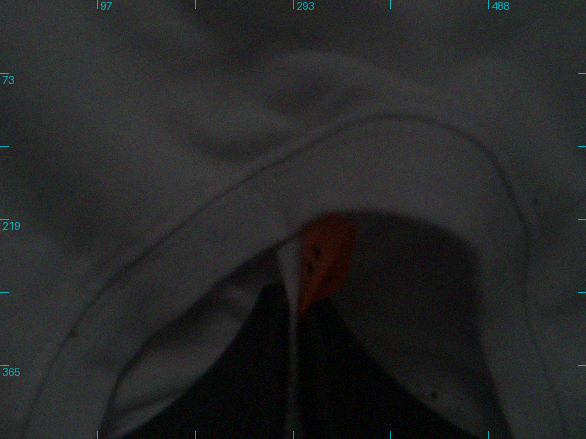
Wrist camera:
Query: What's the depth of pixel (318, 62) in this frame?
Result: 11.3 centimetres.
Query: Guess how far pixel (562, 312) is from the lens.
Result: 13.3 centimetres.
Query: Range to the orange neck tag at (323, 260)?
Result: 10.4 centimetres.
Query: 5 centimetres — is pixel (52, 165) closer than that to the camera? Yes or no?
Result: No.
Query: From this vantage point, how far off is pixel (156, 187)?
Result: 11.2 centimetres.
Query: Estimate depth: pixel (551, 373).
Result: 13.1 centimetres.
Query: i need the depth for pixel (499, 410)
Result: 13.0 centimetres.
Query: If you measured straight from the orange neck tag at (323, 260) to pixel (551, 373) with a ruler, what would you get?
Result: 8.1 centimetres.
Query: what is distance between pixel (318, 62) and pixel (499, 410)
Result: 10.9 centimetres.
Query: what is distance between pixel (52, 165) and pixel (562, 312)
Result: 14.5 centimetres.
